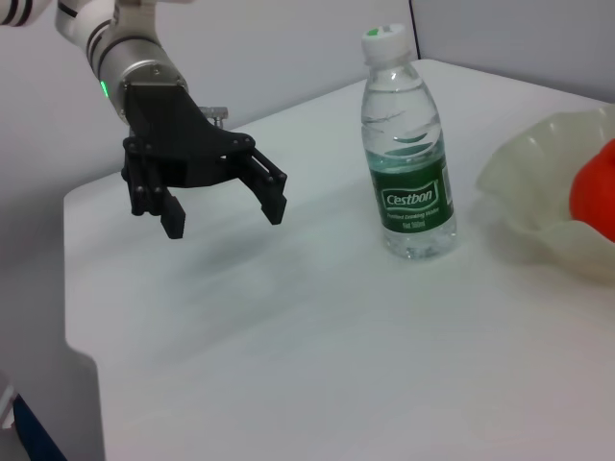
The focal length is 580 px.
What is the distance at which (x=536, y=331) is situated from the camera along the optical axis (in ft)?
1.222

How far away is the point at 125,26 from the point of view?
0.449 m

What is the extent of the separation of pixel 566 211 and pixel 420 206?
0.409ft

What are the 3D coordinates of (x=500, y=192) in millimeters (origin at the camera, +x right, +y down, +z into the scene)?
(144, -30, 451)

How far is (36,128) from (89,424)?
0.526m

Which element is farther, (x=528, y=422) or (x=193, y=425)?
(x=193, y=425)

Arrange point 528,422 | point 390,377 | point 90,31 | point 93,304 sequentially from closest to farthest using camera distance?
point 528,422 → point 390,377 → point 90,31 → point 93,304

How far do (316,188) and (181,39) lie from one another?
34.6cm

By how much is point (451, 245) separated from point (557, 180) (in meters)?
0.109

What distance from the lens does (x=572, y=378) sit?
0.334m

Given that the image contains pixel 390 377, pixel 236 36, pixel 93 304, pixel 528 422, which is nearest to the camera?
pixel 528 422

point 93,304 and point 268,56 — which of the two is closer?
point 93,304

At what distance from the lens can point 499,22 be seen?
2.484ft

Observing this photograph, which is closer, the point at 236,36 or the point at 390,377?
the point at 390,377

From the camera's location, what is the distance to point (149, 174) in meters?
0.378

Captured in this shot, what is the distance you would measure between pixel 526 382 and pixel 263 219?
33.4cm

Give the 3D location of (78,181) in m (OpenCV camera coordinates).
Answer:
(-0.339, -0.073, 0.843)

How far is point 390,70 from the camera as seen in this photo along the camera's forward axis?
0.402m

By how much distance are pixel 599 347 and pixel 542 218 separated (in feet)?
0.465

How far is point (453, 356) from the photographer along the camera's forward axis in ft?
1.219

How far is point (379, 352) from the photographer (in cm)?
39.1

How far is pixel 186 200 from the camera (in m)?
0.699

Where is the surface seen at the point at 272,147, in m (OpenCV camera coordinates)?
(-0.056, -0.114, 0.781)
